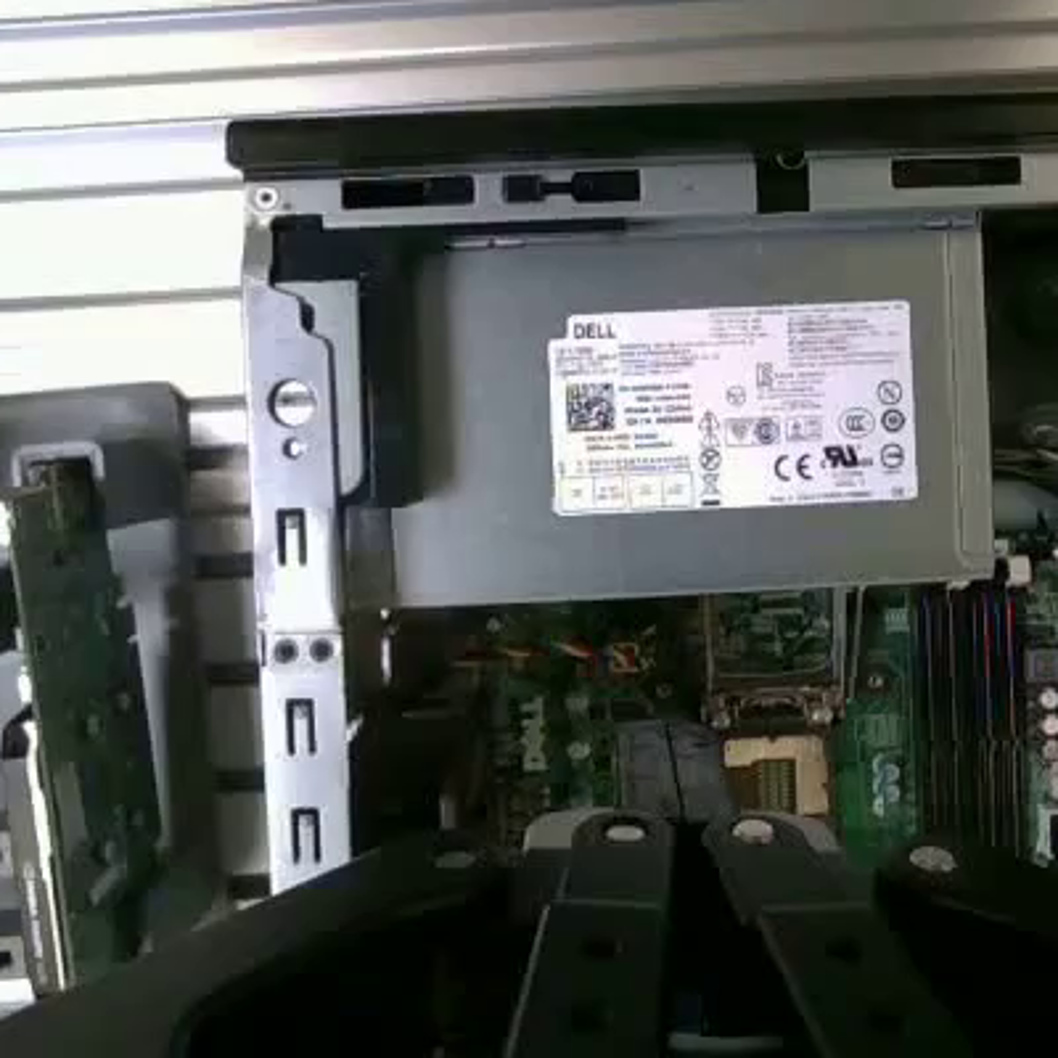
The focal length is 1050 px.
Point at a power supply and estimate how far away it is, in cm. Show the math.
Location: (686, 450)
Opposite edges: (421, 419), (984, 392)
Size in pixels = √((984 − 421)² + (419 − 392)²) = 564 px
True size ≈ 12.0 cm
Depth = focal length × true size / size in pixels = 1050 × 12.0 / 564 = 22.3 cm
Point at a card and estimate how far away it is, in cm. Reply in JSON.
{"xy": [75, 718], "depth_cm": 31.4}
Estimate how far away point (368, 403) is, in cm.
20.9
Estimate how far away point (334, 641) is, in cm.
20.7
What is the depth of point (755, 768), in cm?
36.8
